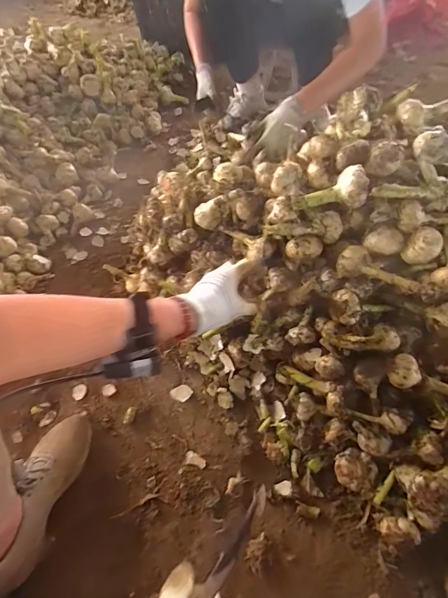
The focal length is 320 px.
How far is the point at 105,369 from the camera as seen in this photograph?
383 millimetres

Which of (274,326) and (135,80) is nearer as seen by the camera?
(274,326)

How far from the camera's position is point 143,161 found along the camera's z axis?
1.044m

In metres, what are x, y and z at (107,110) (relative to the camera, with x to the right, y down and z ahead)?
(-0.395, -0.641, 1.085)

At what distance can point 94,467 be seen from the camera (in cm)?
61.7

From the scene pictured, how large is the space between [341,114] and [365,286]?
0.303 meters

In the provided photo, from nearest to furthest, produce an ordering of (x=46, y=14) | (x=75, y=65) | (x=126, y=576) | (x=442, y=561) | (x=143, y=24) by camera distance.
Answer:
(x=442, y=561), (x=126, y=576), (x=75, y=65), (x=143, y=24), (x=46, y=14)

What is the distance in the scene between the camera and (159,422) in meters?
0.615

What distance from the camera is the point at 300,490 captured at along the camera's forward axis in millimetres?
532

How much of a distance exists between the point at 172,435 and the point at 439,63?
73.67 inches

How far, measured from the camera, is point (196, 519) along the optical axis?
533 mm

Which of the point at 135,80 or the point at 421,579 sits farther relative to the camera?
the point at 135,80

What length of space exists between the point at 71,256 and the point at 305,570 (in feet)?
2.694

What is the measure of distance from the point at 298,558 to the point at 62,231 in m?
0.907

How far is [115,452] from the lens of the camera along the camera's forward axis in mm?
598

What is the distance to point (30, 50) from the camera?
1073 millimetres

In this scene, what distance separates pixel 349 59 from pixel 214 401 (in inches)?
31.78

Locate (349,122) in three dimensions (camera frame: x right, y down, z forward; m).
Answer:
(0.222, -0.311, 0.563)

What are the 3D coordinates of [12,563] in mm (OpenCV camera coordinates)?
(-306, 383, 463)

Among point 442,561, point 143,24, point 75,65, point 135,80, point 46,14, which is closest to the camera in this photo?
point 442,561

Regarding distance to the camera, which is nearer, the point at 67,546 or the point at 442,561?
the point at 442,561

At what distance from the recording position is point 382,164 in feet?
1.584

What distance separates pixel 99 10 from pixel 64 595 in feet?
8.272
